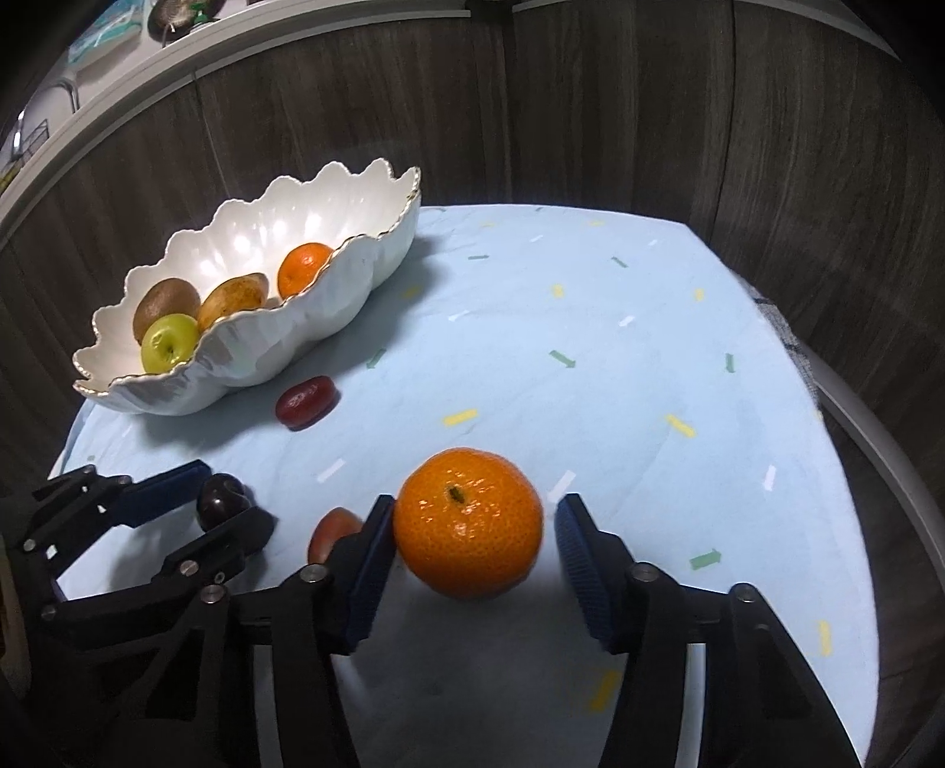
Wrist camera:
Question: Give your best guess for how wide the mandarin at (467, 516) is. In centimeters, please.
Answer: Around 4.4cm.

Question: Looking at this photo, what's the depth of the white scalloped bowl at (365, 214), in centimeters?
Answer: Around 25.8cm.

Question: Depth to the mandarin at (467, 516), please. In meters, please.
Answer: Around 0.093m.

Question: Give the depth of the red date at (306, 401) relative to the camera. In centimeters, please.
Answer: Around 15.9cm.

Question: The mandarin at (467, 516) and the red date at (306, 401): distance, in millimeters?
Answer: Around 107mm.

